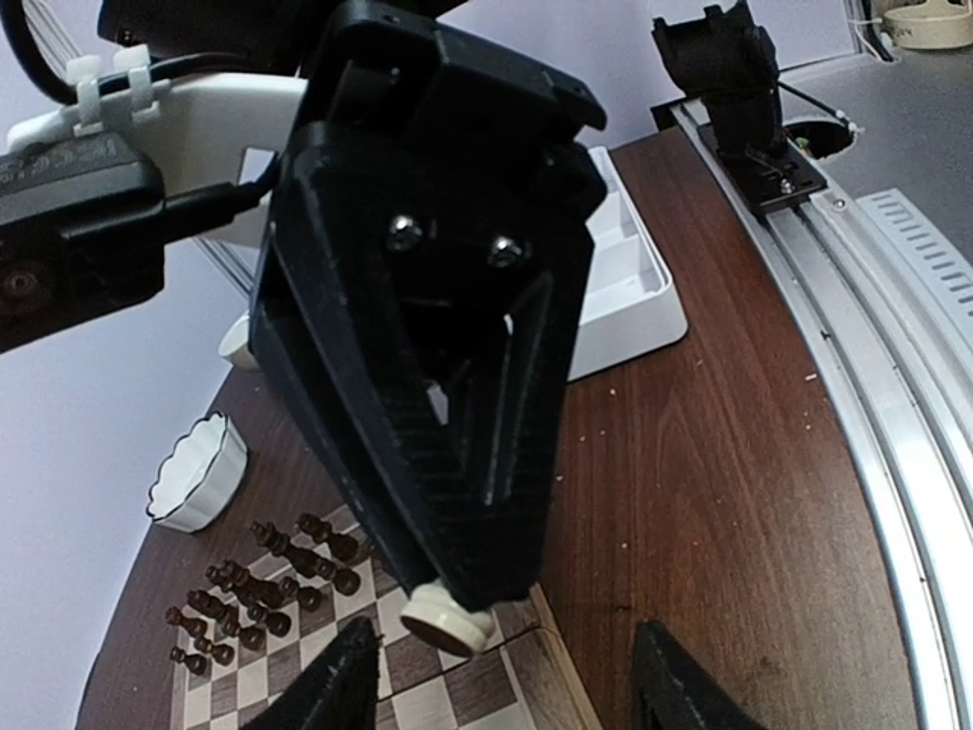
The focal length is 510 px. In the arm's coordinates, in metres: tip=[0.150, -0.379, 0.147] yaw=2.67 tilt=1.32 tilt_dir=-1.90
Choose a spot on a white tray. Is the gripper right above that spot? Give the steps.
White tray: pixel (633, 315)
Going straight down, the gripper lands at: (506, 645)
Error right in the picture ~ 0.035 m
Error up in the picture ~ 0.212 m
Picture right, in the arm's axes = (cos(yaw), sin(yaw)) = (cos(2.67), sin(2.67)) = (-0.891, 0.454)
Picture up, in the arm's axes = (-sin(yaw), cos(yaw)) = (-0.454, -0.891)
Move = error right * picture right + error up * picture up = 0.035 * (-0.891, 0.454) + 0.212 * (-0.454, -0.891) = (-0.127, -0.173) m
New position = tip + move = (0.150, -0.379) + (-0.127, -0.173) = (0.023, -0.552) m
Distance to move = sqrt((-0.127)**2 + (-0.173)**2) = 0.215 m
Lined up (within 0.02 m)? 0.215 >= 0.02, so no
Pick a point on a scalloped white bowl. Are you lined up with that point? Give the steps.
Scalloped white bowl: pixel (190, 505)
Going straight down, the gripper lands at: (506, 645)
Error right in the picture ~ -0.387 m
Error up in the picture ~ 0.199 m
Picture right, in the arm's axes = (cos(yaw), sin(yaw)) = (cos(2.67), sin(2.67)) = (-0.891, 0.454)
Picture up, in the arm's axes = (-sin(yaw), cos(yaw)) = (-0.454, -0.891)
Move = error right * picture right + error up * picture up = -0.387 * (-0.891, 0.454) + 0.199 * (-0.454, -0.891) = (0.254, -0.353) m
New position = tip + move = (0.150, -0.379) + (0.254, -0.353) = (0.404, -0.732) m
Distance to move = sqrt(0.254**2 + (-0.353)**2) = 0.435 m
Lined up (within 0.02 m)? 0.435 >= 0.02, so no
